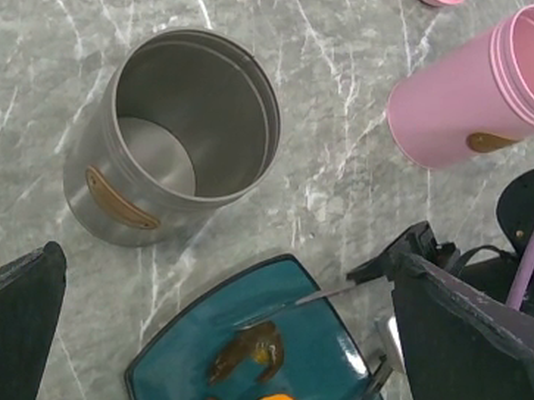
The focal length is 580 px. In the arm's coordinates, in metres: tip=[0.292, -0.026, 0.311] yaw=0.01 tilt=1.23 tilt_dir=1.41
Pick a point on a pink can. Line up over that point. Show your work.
Pink can: pixel (518, 81)
Going straight down, the gripper lands at: (59, 334)
Error right in the picture: about 0.315 m
Error up in the picture: about 0.204 m
Picture right, in the arm's axes = (cos(yaw), sin(yaw)) = (cos(0.01), sin(0.01)) = (1.000, 0.010)
Picture up, in the arm's axes = (-sin(yaw), cos(yaw)) = (-0.010, 1.000)
Move = error right * picture right + error up * picture up = 0.315 * (1.000, 0.010) + 0.204 * (-0.010, 1.000) = (0.313, 0.207) m
New position = tip + move = (0.292, -0.026) + (0.313, 0.207) = (0.605, 0.181) m
Length of the move = sqrt(0.313^2 + 0.207^2) = 0.375 m
Lined up already (within 0.02 m)? 0.375 >= 0.02, so no
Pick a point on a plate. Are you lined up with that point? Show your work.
Plate: pixel (325, 374)
Going straight down, the gripper lands at: (59, 334)
Error right in the picture: about 0.215 m
Error up in the picture: about -0.023 m
Picture right, in the arm's axes = (cos(yaw), sin(yaw)) = (cos(0.01), sin(0.01)) = (1.000, 0.010)
Picture up, in the arm's axes = (-sin(yaw), cos(yaw)) = (-0.010, 1.000)
Move = error right * picture right + error up * picture up = 0.215 * (1.000, 0.010) + (-0.023) * (-0.010, 1.000) = (0.215, -0.021) m
New position = tip + move = (0.292, -0.026) + (0.215, -0.021) = (0.507, -0.047) m
Length of the move = sqrt(0.215^2 + (-0.021)^2) = 0.216 m
Lined up (within 0.02 m)? 0.216 >= 0.02, so no
